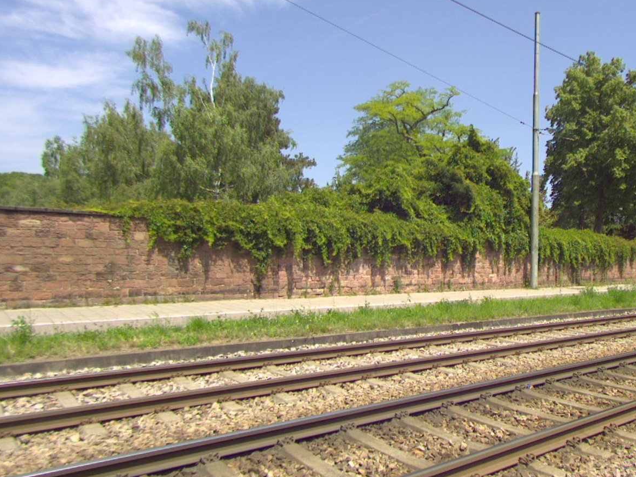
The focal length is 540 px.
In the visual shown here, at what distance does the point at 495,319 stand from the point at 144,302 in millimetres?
8403

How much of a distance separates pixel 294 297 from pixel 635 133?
2834cm

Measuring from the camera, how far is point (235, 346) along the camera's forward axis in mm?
8511

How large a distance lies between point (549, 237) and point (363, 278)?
1075 cm

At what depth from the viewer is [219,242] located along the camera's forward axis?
14666 mm

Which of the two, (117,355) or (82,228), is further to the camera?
(82,228)

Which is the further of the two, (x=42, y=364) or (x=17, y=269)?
(x=17, y=269)

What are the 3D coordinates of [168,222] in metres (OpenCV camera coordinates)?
(-3.60, -0.37, 13.86)

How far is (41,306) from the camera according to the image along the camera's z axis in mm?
12583

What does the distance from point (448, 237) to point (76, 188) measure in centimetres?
4515

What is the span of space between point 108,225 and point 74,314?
2.51 m

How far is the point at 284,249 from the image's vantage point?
50.8 ft

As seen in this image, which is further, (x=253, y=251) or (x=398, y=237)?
(x=398, y=237)

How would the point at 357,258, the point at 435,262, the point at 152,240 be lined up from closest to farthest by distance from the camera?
the point at 152,240 → the point at 357,258 → the point at 435,262

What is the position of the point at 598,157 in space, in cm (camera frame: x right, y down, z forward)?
(2120, -596, 3871)

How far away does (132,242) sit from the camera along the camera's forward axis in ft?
44.6

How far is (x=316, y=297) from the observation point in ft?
52.1

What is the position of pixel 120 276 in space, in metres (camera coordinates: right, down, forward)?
(-4.59, 0.87, 13.43)

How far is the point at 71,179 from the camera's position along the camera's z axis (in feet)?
188

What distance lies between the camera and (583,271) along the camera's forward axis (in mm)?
25360

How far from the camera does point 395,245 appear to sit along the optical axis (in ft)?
59.4

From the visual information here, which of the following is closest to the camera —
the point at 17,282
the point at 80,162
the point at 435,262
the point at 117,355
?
the point at 117,355

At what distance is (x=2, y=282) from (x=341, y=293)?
339 inches
